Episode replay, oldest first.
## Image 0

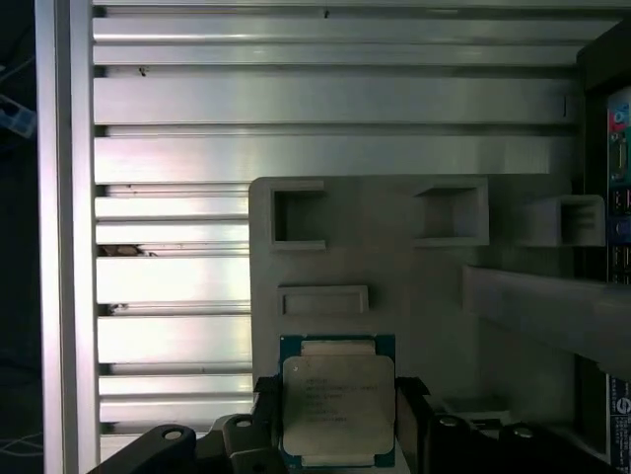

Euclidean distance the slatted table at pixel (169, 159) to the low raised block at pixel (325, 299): 13.8 cm
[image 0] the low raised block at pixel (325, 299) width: 1.8 cm
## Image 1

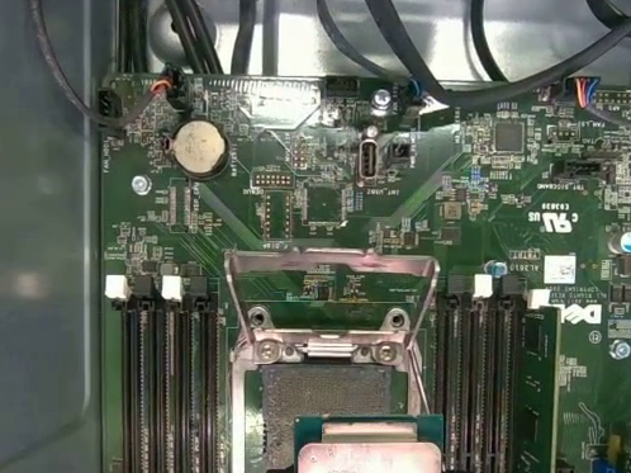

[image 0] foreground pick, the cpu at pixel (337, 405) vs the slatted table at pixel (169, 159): the cpu
